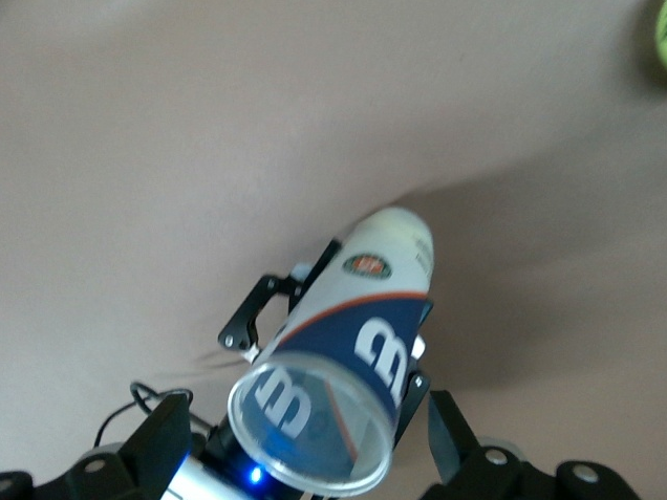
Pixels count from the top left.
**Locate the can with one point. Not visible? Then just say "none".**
x=360, y=323

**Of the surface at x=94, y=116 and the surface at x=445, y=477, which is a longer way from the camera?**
surface at x=94, y=116

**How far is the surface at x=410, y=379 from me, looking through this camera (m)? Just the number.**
0.246

